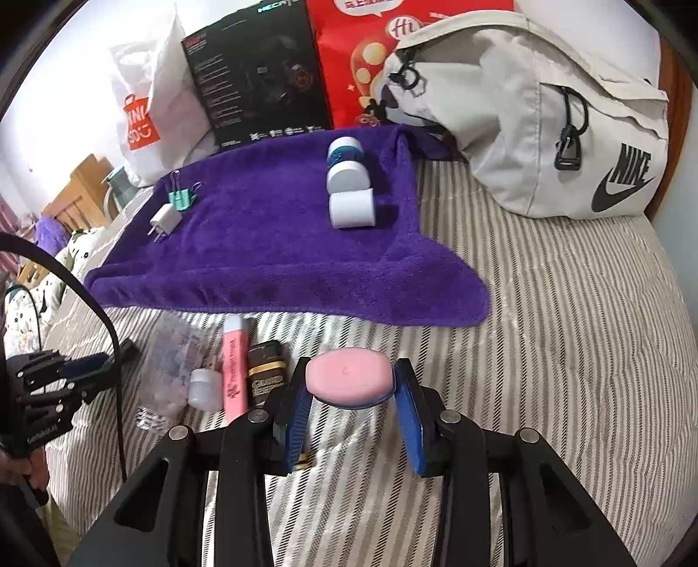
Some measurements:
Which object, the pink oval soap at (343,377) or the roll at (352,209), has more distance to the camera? The roll
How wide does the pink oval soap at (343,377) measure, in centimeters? 3.2 cm
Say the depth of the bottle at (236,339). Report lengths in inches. 6.3 in
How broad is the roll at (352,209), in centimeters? 3.4 cm
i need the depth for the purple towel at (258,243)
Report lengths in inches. 8.6 in
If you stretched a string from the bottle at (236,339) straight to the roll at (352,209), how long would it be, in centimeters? 12.2 cm
